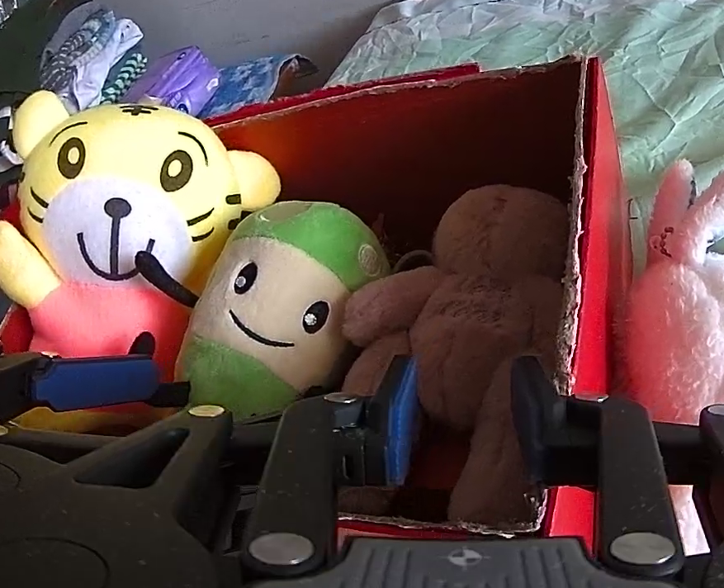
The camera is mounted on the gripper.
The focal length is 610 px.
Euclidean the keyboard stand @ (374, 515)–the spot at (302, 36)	not in frame
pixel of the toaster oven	not found
